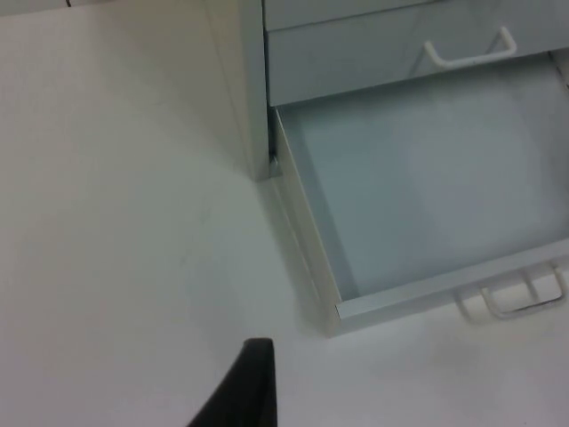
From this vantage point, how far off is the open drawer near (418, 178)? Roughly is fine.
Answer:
50 centimetres
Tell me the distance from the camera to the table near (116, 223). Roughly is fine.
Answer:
49 centimetres
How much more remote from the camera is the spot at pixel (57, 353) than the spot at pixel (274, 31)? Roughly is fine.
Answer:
8 centimetres
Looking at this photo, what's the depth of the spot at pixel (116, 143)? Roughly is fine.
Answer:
53 centimetres
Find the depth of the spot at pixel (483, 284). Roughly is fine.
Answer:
42 centimetres
